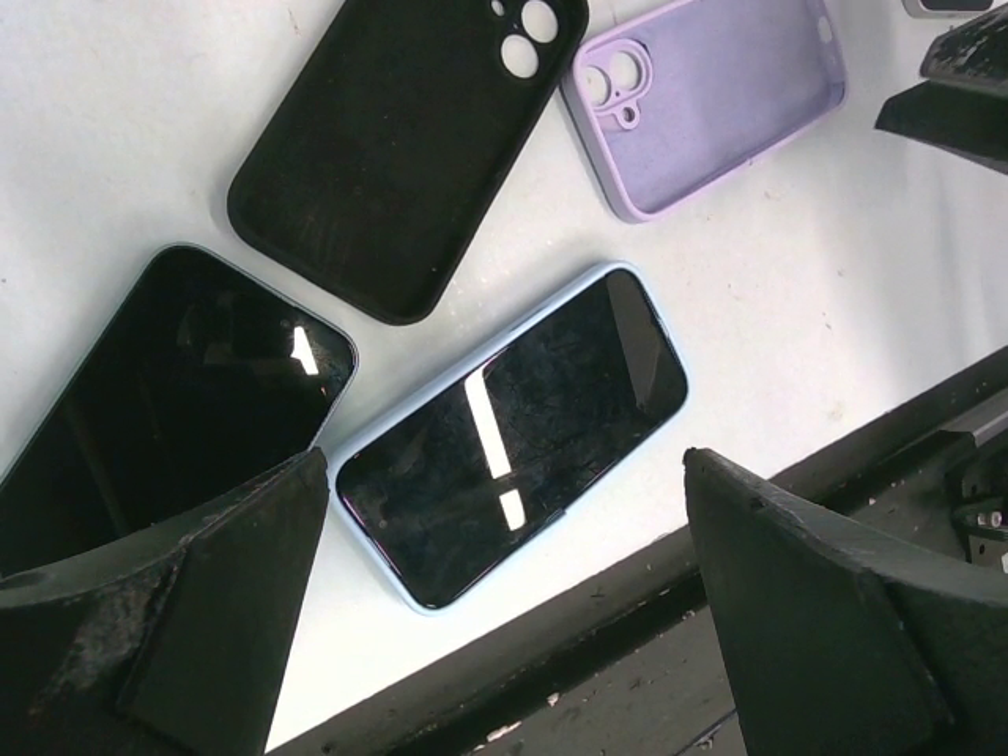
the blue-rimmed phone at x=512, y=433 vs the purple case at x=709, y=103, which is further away the purple case
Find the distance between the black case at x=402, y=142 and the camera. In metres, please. 0.218 metres
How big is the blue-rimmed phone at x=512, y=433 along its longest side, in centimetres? 14.4 centimetres
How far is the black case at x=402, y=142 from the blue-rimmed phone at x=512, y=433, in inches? 4.5 inches
